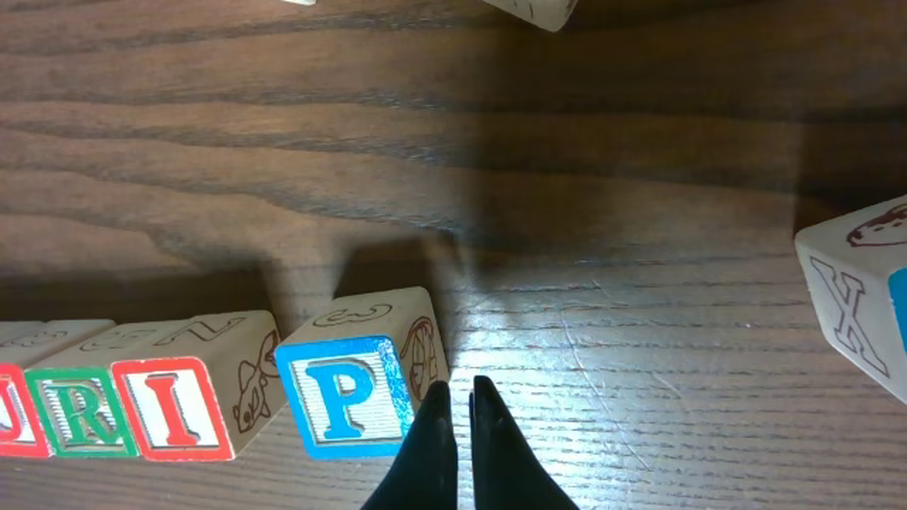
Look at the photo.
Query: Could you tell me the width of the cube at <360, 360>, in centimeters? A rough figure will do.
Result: Approx. 4 cm
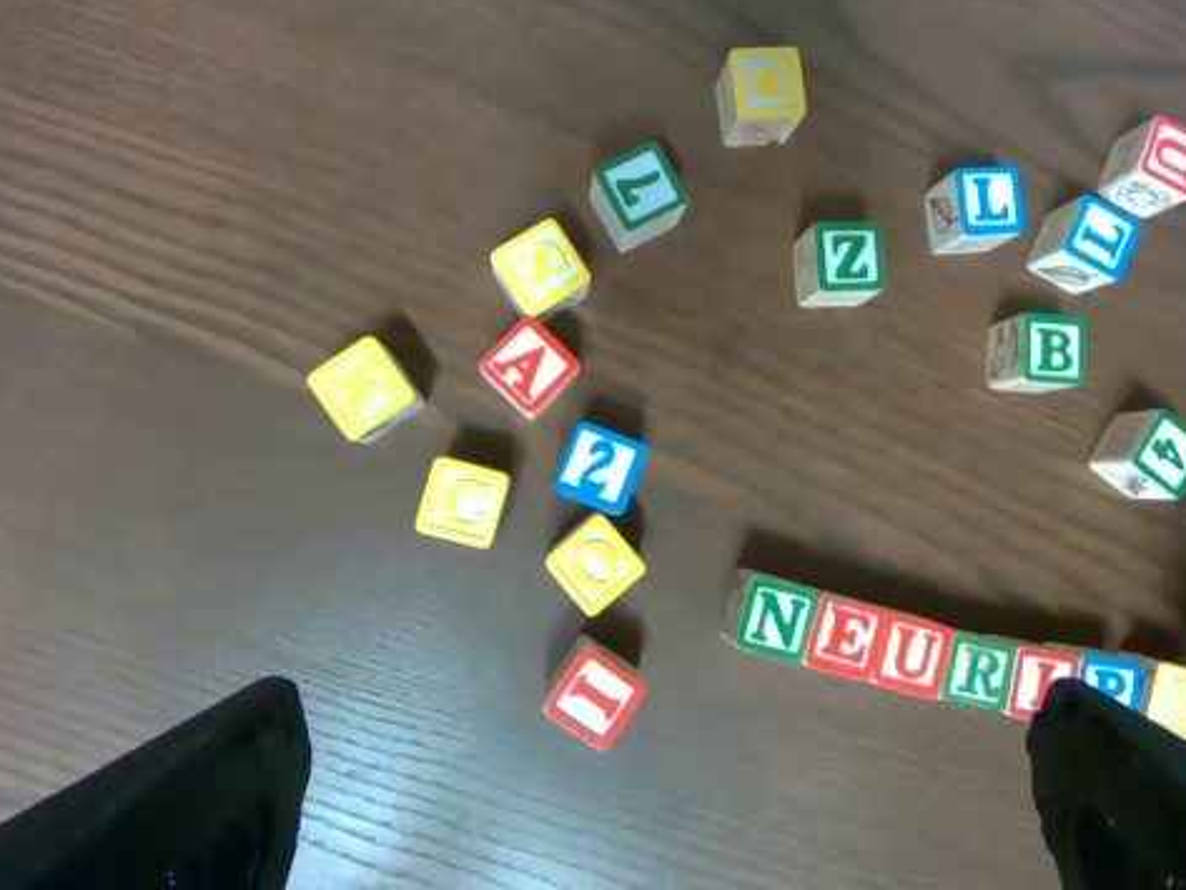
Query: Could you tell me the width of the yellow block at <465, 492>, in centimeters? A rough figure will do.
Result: Approx. 3 cm
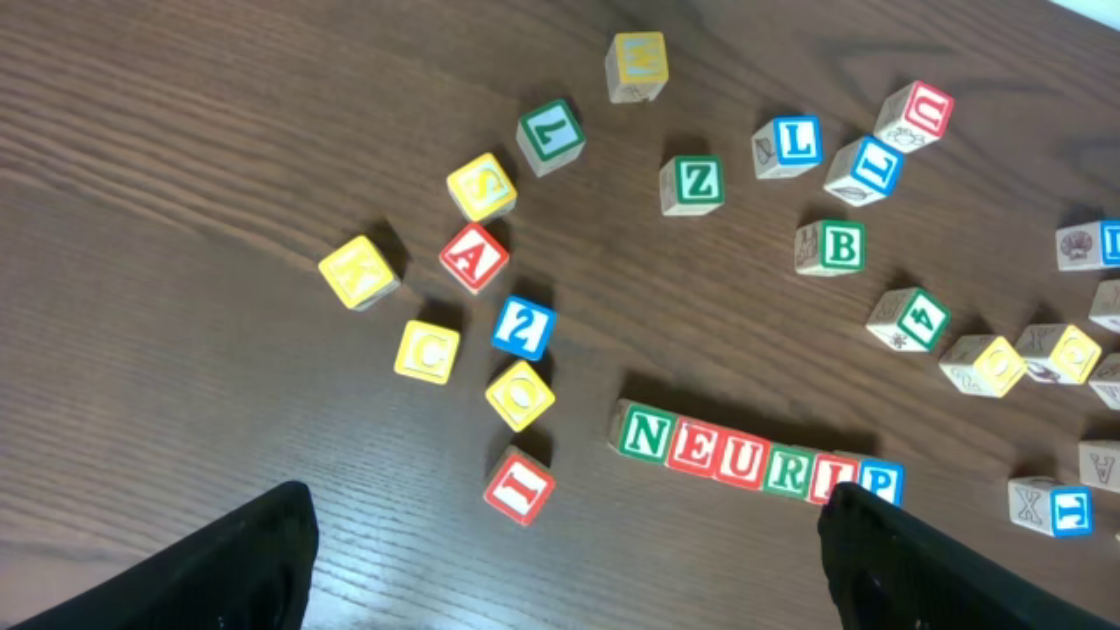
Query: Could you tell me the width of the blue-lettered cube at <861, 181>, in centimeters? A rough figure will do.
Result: Approx. 4 cm
